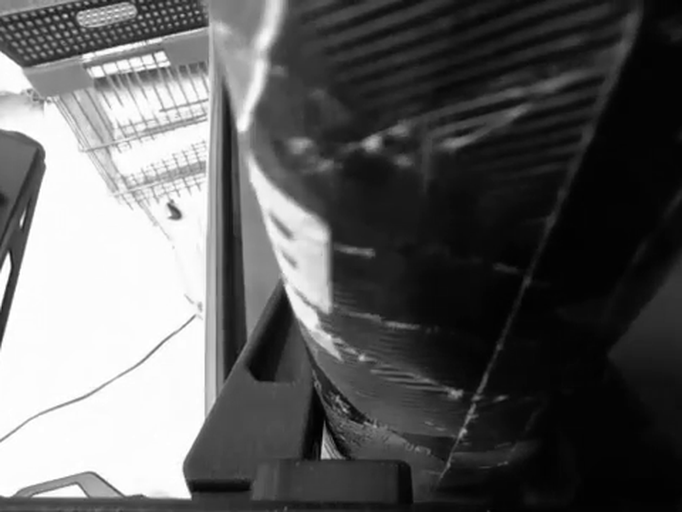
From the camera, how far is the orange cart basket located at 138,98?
73.6 cm
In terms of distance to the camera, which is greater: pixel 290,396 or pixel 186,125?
Pixel 186,125
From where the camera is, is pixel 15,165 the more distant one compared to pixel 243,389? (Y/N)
Y
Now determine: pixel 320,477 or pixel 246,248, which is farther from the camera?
Pixel 246,248
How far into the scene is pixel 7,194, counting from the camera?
37.6 cm
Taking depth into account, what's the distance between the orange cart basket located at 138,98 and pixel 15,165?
38.0 cm
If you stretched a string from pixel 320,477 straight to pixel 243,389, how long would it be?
2.5 cm
